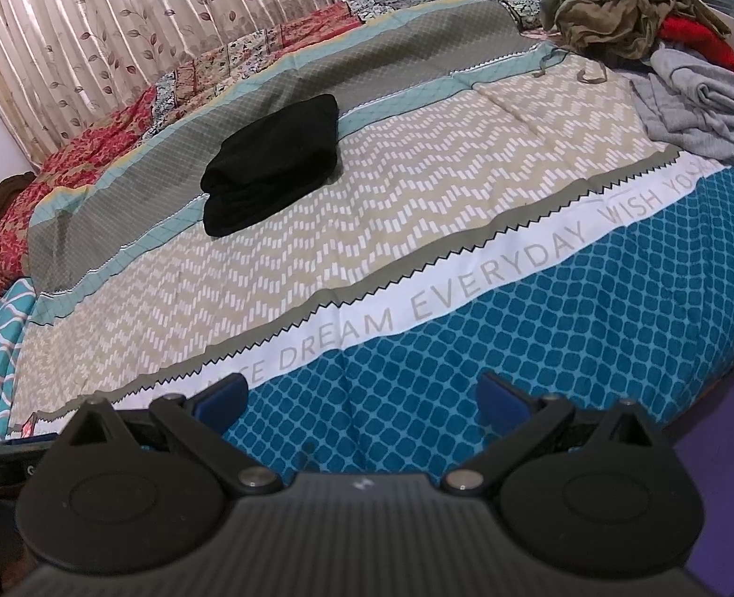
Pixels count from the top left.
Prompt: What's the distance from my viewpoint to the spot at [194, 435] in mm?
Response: 71

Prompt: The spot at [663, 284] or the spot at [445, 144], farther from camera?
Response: spot at [445, 144]

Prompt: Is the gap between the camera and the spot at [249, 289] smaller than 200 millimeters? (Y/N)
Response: N.

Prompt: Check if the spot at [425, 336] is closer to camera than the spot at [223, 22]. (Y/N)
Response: Y.

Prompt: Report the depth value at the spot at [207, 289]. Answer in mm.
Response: 308

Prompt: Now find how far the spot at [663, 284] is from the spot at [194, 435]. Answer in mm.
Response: 197

